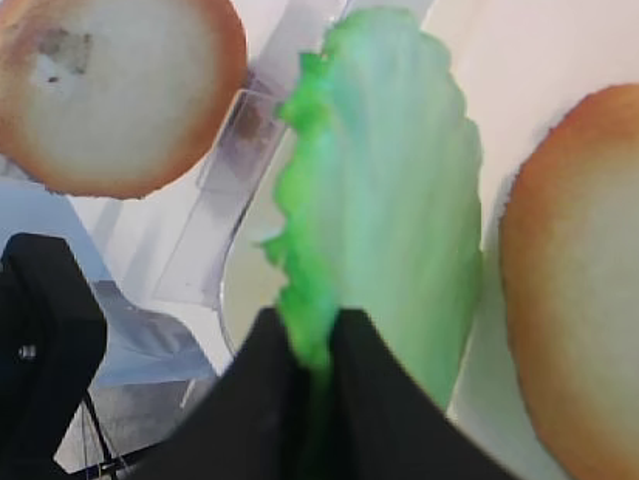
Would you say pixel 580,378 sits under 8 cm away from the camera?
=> Nope
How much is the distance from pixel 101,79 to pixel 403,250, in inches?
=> 5.9 in
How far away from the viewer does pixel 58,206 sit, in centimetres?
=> 89.3 cm
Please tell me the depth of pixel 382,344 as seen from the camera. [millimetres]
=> 105 mm
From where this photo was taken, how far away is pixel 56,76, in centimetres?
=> 24.6 cm
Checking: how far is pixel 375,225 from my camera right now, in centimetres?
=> 13.7 cm
